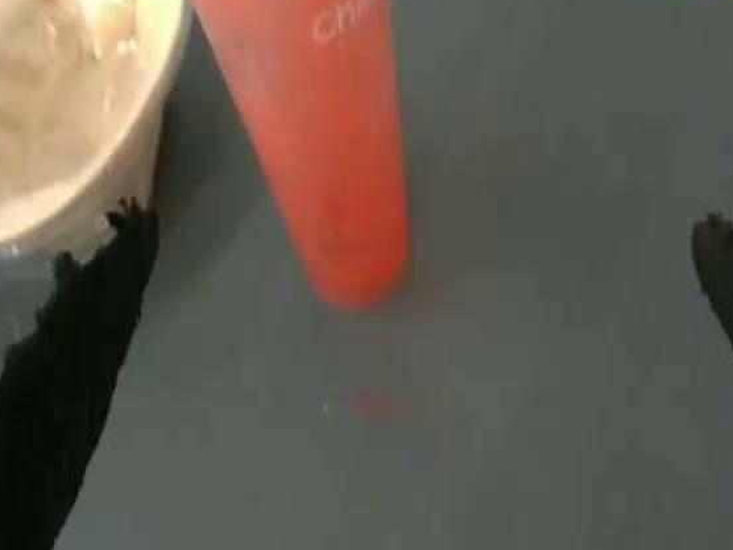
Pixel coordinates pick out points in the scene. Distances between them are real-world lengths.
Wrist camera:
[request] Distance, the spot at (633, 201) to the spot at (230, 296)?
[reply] 21.1cm
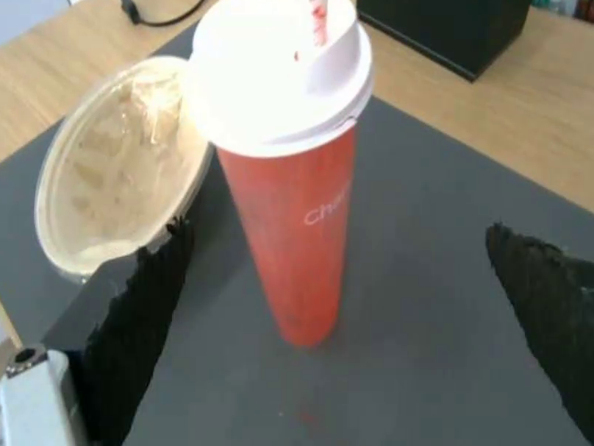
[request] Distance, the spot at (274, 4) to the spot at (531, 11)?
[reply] 52.1cm
